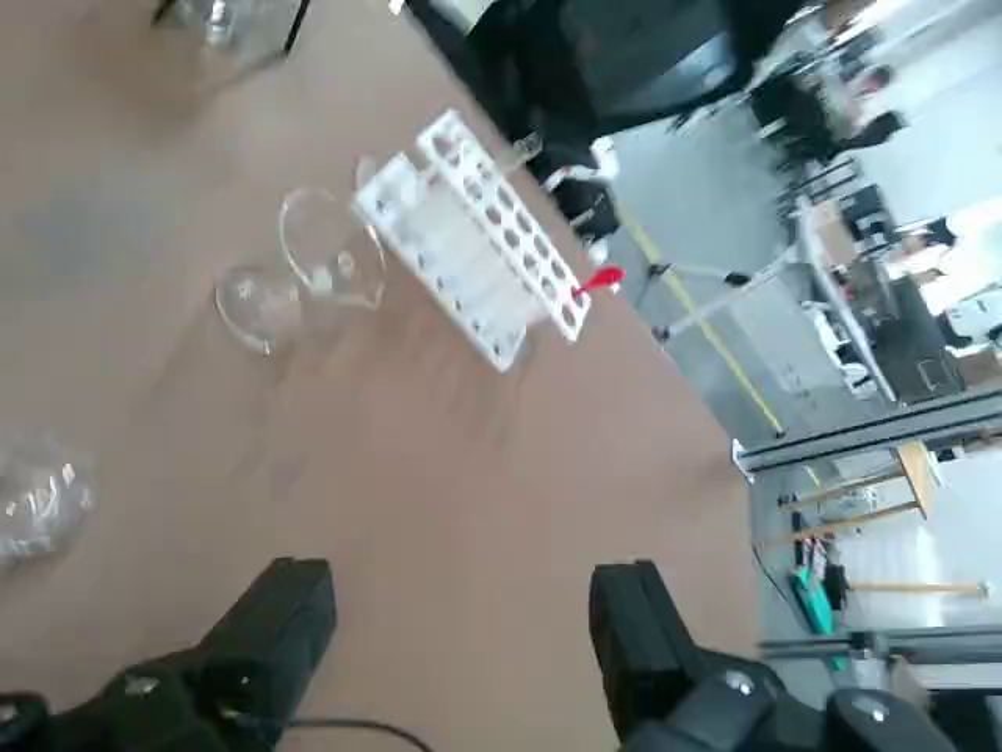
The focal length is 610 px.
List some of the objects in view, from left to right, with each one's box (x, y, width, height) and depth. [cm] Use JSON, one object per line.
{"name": "clear wine glass", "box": [0, 436, 94, 128], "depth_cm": 31.1}
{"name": "clear glass container", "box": [214, 265, 90, 91], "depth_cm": 43.7}
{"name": "clear wine glass", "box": [216, 158, 169, 198], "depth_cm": 50.1}
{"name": "clear glass container", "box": [279, 188, 106, 121], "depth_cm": 50.0}
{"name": "white test tube rack", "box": [355, 110, 235, 261], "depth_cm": 55.0}
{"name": "black office chair", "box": [407, 0, 396, 183], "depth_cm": 135.9}
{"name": "red pipette", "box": [571, 265, 54, 33], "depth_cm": 57.4}
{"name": "wooden stool", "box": [755, 442, 180, 106], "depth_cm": 272.4}

